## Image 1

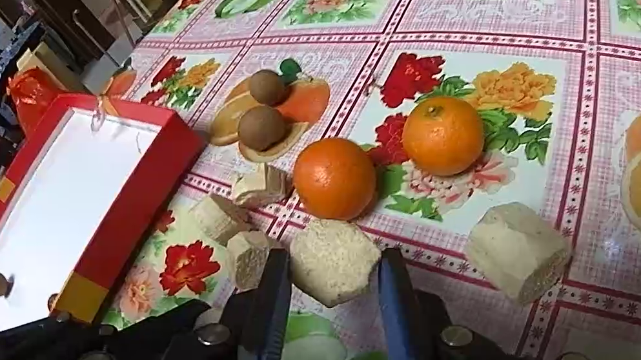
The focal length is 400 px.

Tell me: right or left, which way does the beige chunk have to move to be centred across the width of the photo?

left

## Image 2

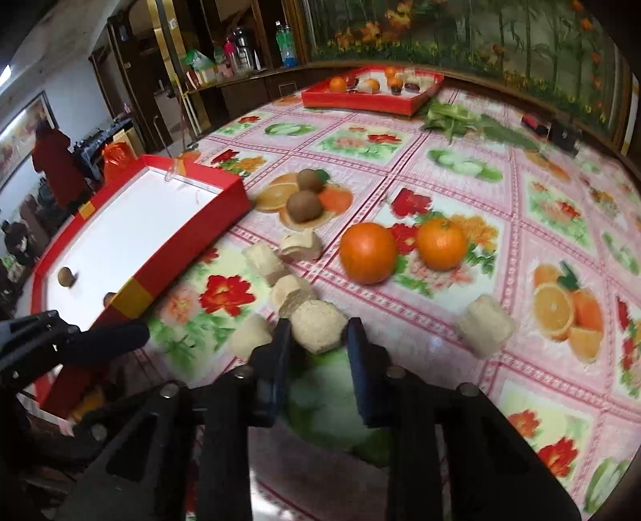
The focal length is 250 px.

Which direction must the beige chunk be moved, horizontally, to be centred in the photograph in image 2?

left

